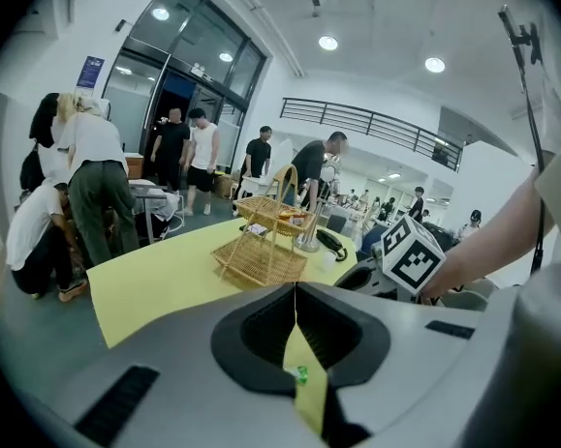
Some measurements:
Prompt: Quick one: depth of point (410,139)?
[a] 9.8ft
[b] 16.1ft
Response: a

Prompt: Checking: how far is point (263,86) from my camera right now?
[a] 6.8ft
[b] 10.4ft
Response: b

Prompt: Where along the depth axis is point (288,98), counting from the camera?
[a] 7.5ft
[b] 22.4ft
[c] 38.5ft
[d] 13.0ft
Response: d

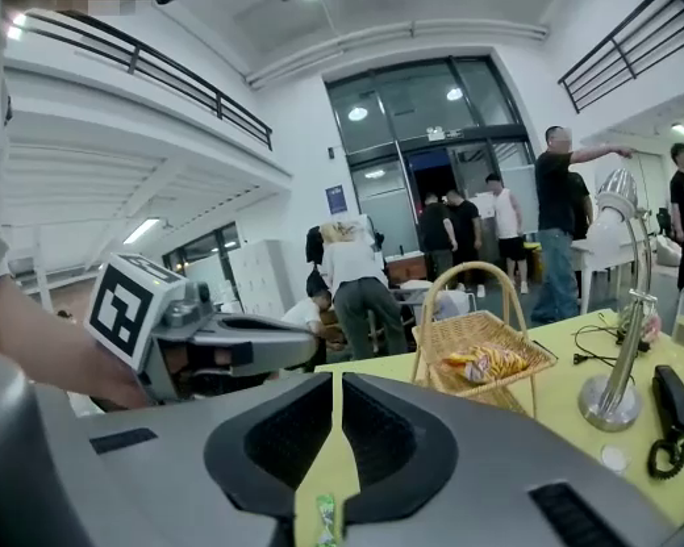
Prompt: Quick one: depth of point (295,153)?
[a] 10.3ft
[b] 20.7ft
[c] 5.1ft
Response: a

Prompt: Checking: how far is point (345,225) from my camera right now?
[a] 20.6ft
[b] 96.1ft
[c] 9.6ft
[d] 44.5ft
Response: c

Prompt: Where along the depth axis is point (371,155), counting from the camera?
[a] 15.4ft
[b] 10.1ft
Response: b

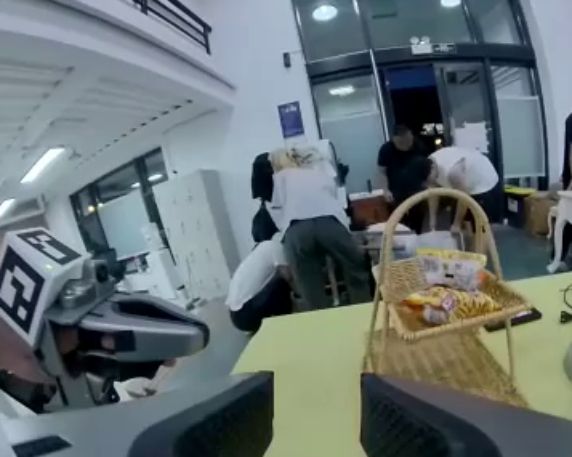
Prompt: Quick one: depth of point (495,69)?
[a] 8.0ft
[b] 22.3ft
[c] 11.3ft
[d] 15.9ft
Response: a

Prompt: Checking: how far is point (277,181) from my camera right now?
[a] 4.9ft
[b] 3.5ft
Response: a

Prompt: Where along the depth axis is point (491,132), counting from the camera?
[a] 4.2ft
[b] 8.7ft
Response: b

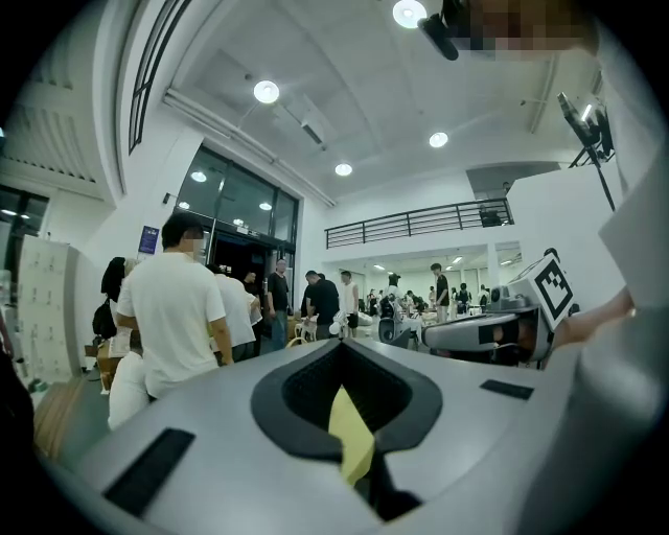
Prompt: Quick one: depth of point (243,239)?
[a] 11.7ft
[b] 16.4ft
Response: a

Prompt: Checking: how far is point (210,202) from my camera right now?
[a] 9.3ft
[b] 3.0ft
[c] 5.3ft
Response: a

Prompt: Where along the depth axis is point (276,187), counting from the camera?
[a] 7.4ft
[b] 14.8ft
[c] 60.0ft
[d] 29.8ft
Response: b

